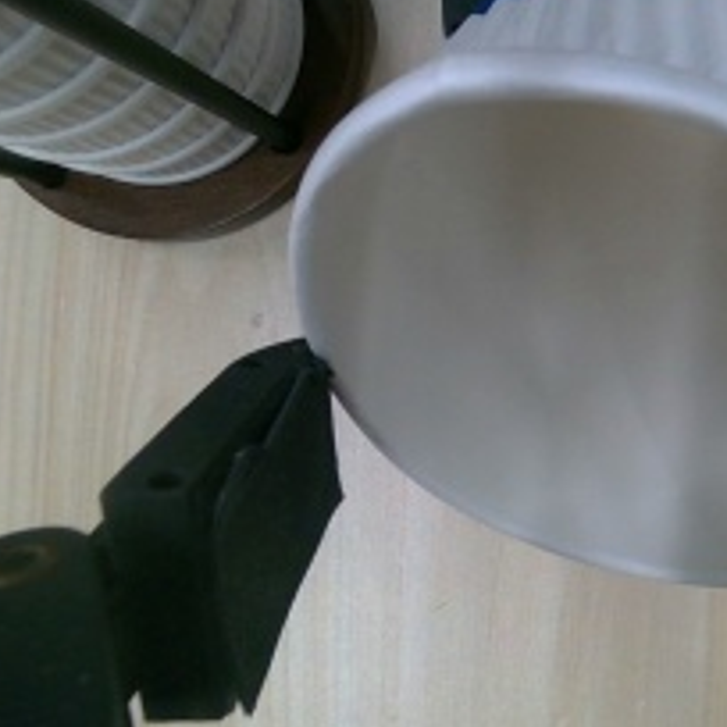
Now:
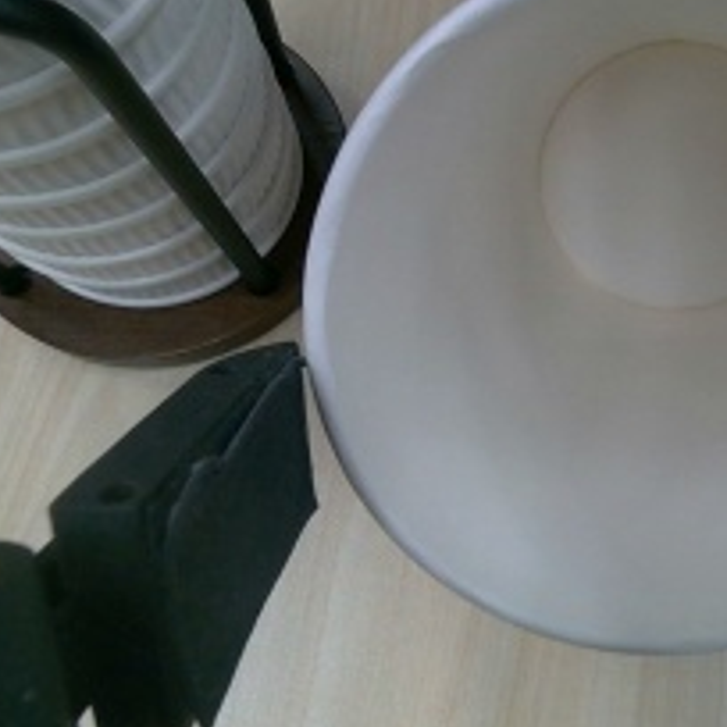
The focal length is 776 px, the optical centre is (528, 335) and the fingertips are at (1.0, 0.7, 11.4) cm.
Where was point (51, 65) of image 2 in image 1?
out of view
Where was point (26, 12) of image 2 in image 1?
out of view
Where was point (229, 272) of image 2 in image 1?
[247, 137]
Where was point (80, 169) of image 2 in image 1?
[44, 75]
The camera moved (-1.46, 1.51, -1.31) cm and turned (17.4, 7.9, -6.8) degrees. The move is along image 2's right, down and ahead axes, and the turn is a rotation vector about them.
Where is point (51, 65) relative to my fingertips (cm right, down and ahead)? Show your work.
In image 1: out of view, so can't triangulate
Depth ≈ 11.6 cm
Right of the camera = (x - centre x) * depth / focal length = (51 - 528) * 11.6 / 776 = -7.1 cm
Down from the camera = (y - centre y) * depth / focal length = (65 - 335) * 11.6 / 776 = -4.0 cm
Offset = (right, down, depth) - fingertips = (-7.1, -4.0, 11.6) - (1.0, 0.7, 11.4) = (-8.1, -4.7, 0.2) cm
If I closed now, would that point be between the fingertips? no
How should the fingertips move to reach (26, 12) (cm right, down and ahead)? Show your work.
In image 1: out of view, so can't triangulate
Depth ≈ 10.0 cm
Right of the camera = (x - centre x) * depth / focal length = (26 - 528) * 10.0 / 776 = -6.5 cm
Down from the camera = (y - centre y) * depth / focal length = (12 - 335) * 10.0 / 776 = -4.2 cm
Offset = (right, down, depth) - fingertips = (-6.5, -4.2, 10.0) - (1.0, 0.7, 11.4) = (-7.5, -4.9, -1.4) cm
If I closed now, would that point be between the fingertips? no
